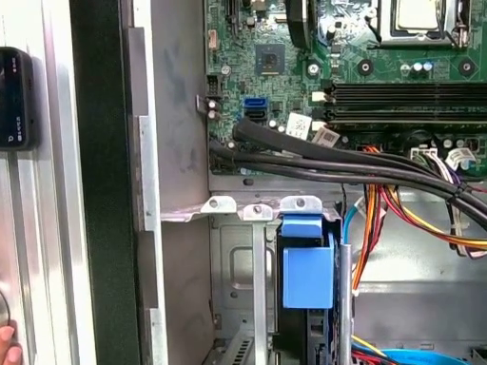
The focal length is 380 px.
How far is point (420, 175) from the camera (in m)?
0.227
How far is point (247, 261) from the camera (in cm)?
31.6
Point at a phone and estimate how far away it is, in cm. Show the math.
Location: (16, 123)
Edges: (16, 48), (16, 150)
Span in pixels = 150 − 48 = 102 px
Actual span ≈ 7.8 cm
Depth = focal length × actual span / span in pixels = 380 × 7.8 / 102 = 29.1 cm
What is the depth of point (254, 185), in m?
0.303
